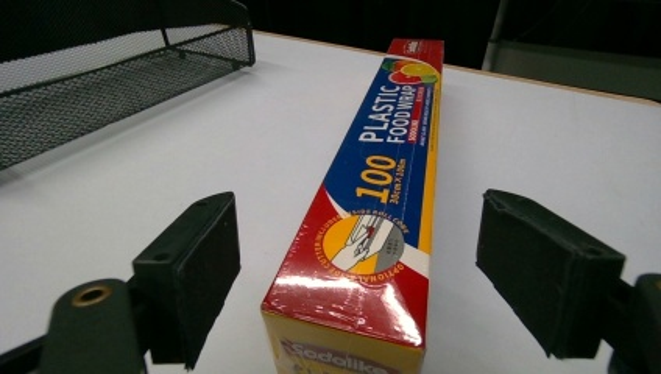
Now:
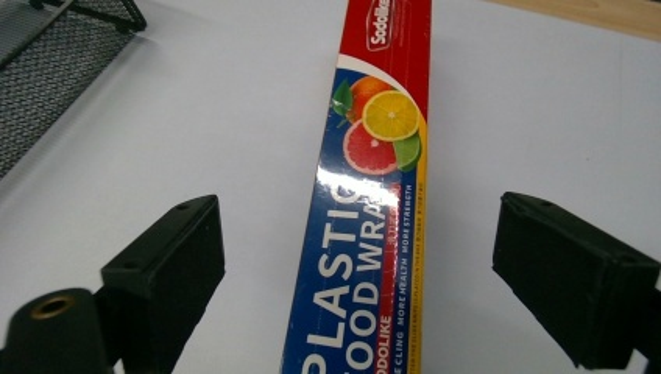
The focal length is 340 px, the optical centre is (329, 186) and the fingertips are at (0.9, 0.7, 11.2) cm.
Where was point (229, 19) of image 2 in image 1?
[308, 69]
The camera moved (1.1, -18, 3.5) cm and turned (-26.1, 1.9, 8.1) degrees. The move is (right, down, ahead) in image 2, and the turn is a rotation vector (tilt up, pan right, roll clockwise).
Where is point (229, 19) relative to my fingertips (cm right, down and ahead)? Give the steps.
Match in image 1: (308, 69)
Lens distortion: small
With the camera's turn undone = (308, 69) rotated by (26.1, -1.9, -8.1) degrees = (252, -148)
Parallax in y = -148 - 19 = -167 px
Pixels from centre = -148 - 186 = -334 px
Depth = (focal length * move down - pixels from centre * move ahead) / parallax = (340 * (-18) - (-334) * 3.5) / (-167) = (-6120 - (-1169)) / (-167) = -4951 / (-167) = 29.6 cm
Right of the camera ~ -8.8 cm
Down from the camera ~ -14.7 cm
From the fingertips = (right, down, depth) - fingertips = (-8.8, -14.7, 29.6) - (0.9, 0.7, 11.2) = (-9.7, -15.4, 18.4) cm
Between the fingers? no
